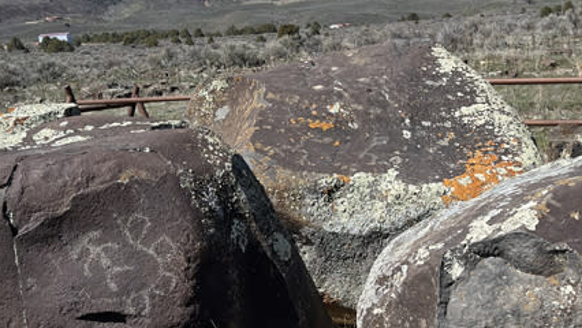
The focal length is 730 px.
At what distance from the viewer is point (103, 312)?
280 centimetres

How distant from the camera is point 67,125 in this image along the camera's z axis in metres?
3.73

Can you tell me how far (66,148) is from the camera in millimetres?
3240

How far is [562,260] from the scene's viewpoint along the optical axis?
8.22 feet

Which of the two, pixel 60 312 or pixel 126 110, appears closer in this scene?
pixel 60 312

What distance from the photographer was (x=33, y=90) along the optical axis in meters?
21.8

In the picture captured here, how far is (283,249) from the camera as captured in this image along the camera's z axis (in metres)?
3.32

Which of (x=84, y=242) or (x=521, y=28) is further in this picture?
(x=521, y=28)

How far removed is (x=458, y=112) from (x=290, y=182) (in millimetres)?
1505

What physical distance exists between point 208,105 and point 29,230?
3000 millimetres

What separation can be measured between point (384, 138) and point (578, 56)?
14238 millimetres

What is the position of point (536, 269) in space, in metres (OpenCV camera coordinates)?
(0.82, 0.36, 2.52)

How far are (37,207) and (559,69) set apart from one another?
16.0 meters

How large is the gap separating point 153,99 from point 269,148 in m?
3.88

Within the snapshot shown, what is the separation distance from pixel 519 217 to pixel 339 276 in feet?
6.69

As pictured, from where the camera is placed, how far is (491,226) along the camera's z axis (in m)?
2.66

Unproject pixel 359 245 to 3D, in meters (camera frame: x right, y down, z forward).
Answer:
(0.42, 0.50, 4.50)

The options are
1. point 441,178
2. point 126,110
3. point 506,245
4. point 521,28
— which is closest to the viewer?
point 506,245

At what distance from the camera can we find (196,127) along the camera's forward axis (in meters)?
3.39

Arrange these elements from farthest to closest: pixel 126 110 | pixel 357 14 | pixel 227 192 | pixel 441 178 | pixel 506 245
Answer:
pixel 357 14
pixel 126 110
pixel 441 178
pixel 227 192
pixel 506 245

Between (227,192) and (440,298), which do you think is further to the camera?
(227,192)

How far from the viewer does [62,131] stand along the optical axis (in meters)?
3.66

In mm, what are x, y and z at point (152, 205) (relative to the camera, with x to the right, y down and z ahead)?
(-566, 170, 2944)
